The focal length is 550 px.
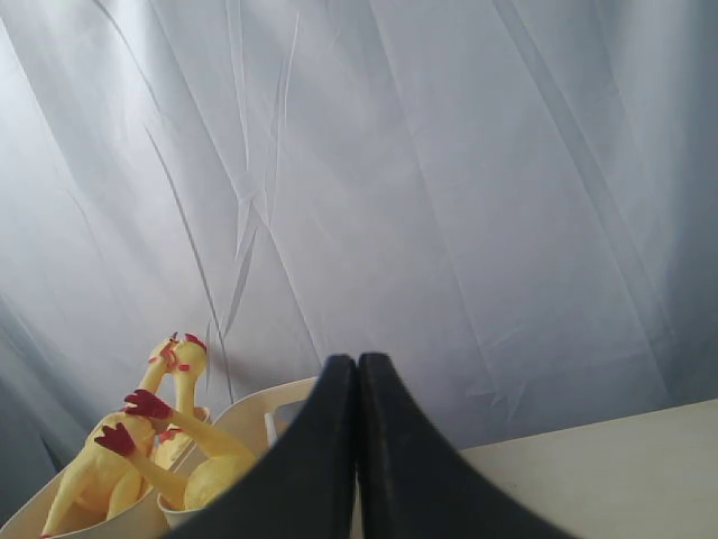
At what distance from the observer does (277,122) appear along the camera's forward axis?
786 millimetres

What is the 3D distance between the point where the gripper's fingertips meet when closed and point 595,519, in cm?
53.6

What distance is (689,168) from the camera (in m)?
0.72

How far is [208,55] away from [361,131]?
0.785 ft

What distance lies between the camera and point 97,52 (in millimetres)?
801

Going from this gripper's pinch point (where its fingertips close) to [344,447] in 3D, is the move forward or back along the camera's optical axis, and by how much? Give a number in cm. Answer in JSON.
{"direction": "back", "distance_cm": 3.5}

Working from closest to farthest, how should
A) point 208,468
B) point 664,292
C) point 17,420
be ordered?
point 208,468
point 664,292
point 17,420

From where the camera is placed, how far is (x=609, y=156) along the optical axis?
0.73 meters

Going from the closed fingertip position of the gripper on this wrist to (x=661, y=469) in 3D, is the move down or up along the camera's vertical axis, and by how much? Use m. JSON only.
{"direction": "down", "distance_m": 0.201}

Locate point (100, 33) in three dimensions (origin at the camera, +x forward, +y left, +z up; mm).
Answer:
(793, 365, 302)

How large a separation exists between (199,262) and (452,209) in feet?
1.29

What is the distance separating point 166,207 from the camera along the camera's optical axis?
84.3 cm

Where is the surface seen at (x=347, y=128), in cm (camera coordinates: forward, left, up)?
(77.4, 1.4, 16.4)

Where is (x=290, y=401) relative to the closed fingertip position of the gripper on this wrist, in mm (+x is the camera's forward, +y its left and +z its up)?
(614, 89, -174)

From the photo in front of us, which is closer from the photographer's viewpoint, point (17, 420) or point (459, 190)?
point (459, 190)

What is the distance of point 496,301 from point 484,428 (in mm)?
207

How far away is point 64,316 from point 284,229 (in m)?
0.42

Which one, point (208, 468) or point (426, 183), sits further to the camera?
point (426, 183)

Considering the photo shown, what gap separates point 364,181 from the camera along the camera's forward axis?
790 millimetres

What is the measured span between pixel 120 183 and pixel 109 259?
127mm

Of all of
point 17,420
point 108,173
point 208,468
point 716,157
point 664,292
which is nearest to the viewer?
point 208,468

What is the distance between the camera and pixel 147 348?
3.004 feet

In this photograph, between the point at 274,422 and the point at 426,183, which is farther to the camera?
the point at 426,183

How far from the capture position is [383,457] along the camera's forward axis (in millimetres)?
77

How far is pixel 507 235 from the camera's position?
781mm

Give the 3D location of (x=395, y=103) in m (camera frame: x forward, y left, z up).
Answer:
(0.757, -0.052, 0.194)

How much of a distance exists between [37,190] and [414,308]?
617 mm
